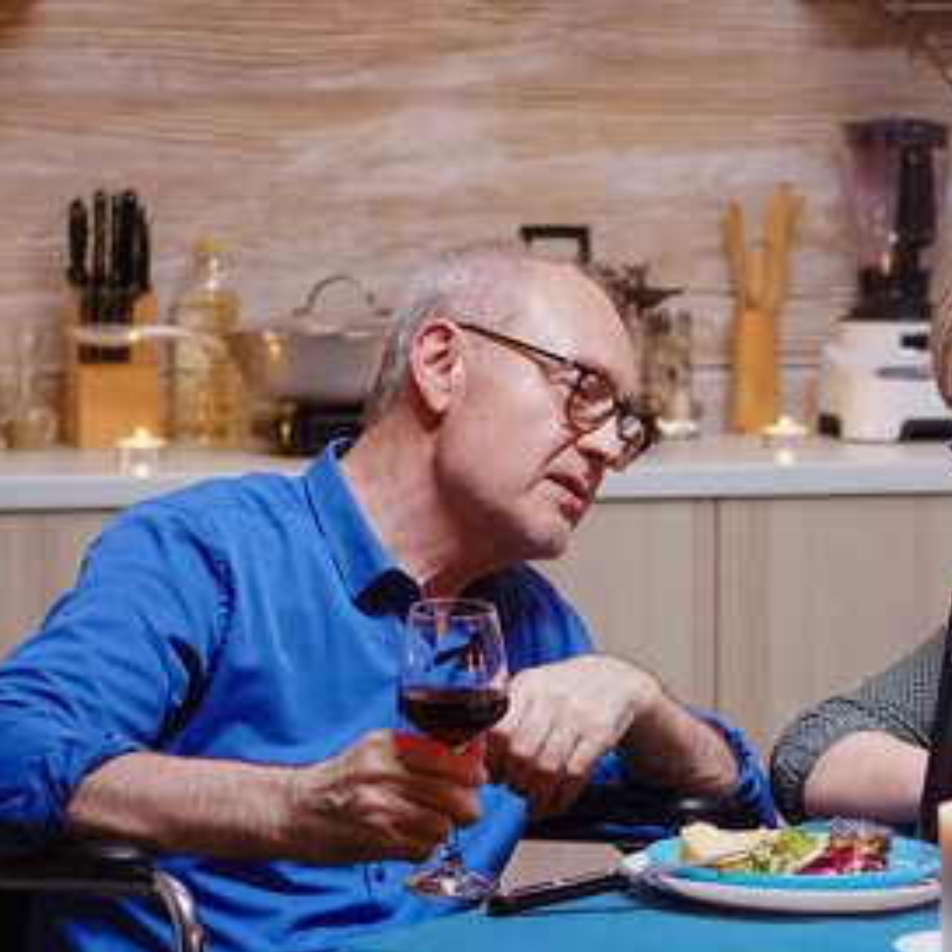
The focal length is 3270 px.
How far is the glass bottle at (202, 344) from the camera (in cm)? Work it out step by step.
Edge pixels: (209, 234), (207, 445)
Actual span ≈ 31.4 cm
Apparent span = √((209 - 207)² + (445 - 234)²) = 211 px
Distance = focal length × actual span / apparent span = 3270 × 31.4 / 211 = 486.6 cm
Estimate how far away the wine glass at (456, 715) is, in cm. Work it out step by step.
Edge pixels: (456, 598), (456, 900)
Actual span ≈ 20.8 cm
Apparent span = 900 - 598 = 302 px
Distance = focal length × actual span / apparent span = 3270 × 20.8 / 302 = 225.2 cm
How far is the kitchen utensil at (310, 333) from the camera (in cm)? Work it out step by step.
Edge pixels: (228, 338), (387, 337)
Actual span ≈ 21.7 cm
Apparent span = √((387 - 228)² + (338 - 337)²) = 159 px
Distance = focal length × actual span / apparent span = 3270 × 21.7 / 159 = 446.3 cm
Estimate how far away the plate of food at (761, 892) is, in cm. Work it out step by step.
Edge pixels: (622, 872), (939, 870)
Actual span ≈ 22.1 cm
Apparent span = √((939 - 622)² + (872 - 870)²) = 317 px
Distance = focal length × actual span / apparent span = 3270 × 22.1 / 317 = 228.0 cm
